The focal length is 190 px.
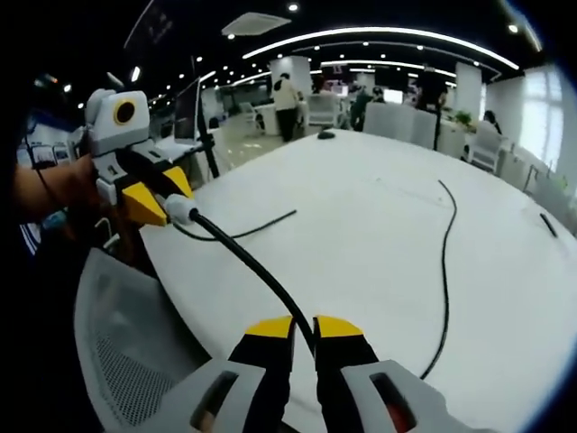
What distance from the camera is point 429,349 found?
0.575ft

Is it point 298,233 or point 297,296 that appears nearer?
point 297,296

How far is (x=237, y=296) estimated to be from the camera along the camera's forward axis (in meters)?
0.284

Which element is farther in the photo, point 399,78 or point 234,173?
point 399,78

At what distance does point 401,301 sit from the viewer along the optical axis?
24.6 centimetres

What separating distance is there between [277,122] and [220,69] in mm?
3266

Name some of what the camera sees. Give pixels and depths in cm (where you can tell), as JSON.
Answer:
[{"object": "gland", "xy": [179, 209], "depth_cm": 11.3}, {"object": "cable", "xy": [243, 253]}]

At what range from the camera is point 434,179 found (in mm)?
541

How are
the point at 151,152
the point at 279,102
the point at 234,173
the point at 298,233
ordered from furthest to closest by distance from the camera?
the point at 279,102, the point at 234,173, the point at 298,233, the point at 151,152

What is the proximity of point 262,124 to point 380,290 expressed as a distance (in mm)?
4641

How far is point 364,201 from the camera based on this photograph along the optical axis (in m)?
0.460

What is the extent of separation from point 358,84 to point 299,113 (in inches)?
102.96

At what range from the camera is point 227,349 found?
0.213 metres

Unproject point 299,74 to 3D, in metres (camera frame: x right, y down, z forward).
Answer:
(0.090, -4.519, 4.471)

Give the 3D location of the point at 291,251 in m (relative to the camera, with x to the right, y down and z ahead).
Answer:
(-0.010, 0.051, 0.355)

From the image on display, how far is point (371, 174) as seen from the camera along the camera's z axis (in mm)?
578

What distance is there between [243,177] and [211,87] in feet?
19.460

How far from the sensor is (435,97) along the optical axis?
76.08 inches
